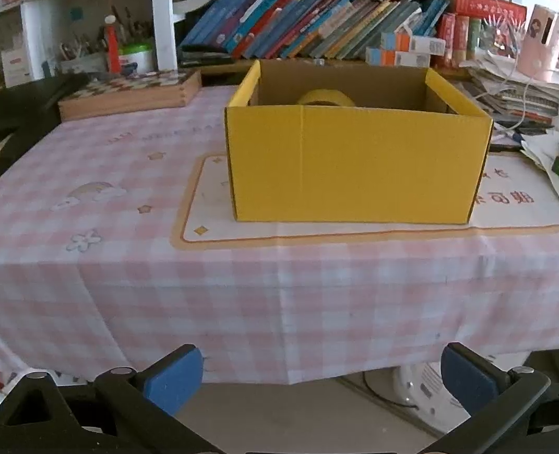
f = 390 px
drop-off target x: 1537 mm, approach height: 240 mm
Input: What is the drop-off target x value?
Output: The drop-off target x is 1537 mm.
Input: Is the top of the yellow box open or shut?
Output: The top of the yellow box is open.
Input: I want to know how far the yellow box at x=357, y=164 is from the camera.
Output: 0.344 meters
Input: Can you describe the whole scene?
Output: A table with a pink and white checked cloth holds a yellow box, with a checkered board off to the left. Behind it are a row of books, some containers and a messy pile of papers. Two gripper fingers with blue pads show at the bottom of the view.
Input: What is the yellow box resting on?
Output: The table with the checked cloth
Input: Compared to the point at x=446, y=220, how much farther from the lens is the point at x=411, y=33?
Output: 0.451 meters
